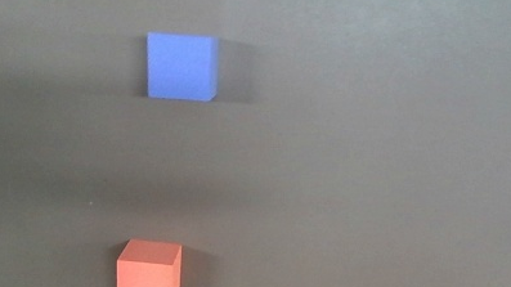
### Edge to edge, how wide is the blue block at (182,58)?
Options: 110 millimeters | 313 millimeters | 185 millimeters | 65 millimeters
65 millimeters

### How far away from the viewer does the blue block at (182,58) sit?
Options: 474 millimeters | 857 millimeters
474 millimeters

